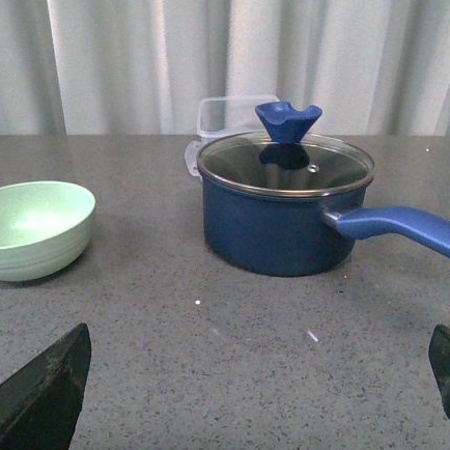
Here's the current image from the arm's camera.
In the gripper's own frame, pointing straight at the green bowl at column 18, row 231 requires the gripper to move down.
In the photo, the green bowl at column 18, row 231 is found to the left of the gripper.
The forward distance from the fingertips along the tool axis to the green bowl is 30.2 centimeters.
